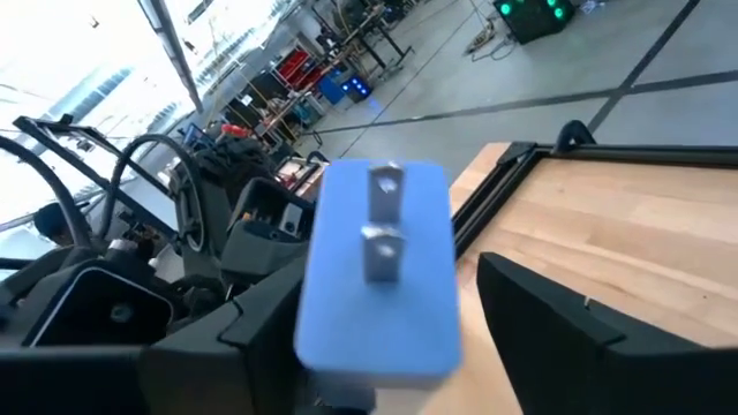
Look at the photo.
Are my finger tips less than 10 cm off from the plug-pronged lavender-blue block? (yes/no)
Yes.
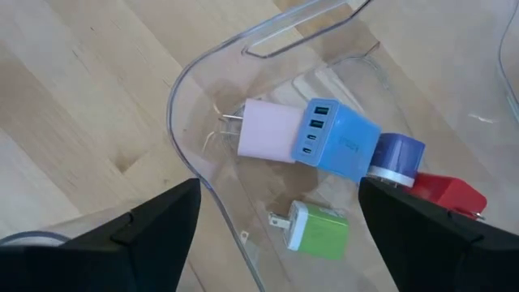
Are my finger tips less than 5 cm off from the blue plug block at pixel (337,135)? (yes/no)
No.
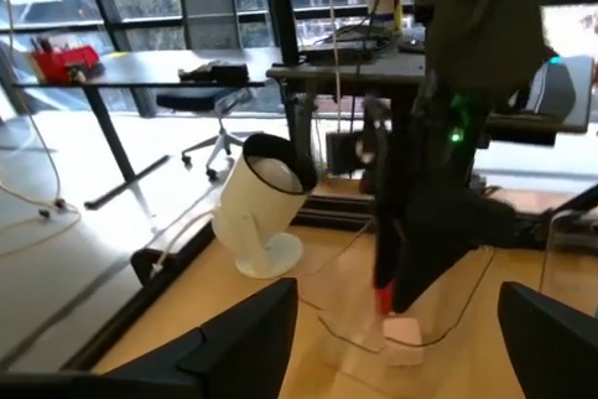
Are my finger tips less than 25 cm off from the small white plug-in charger block? (yes/no)
No.
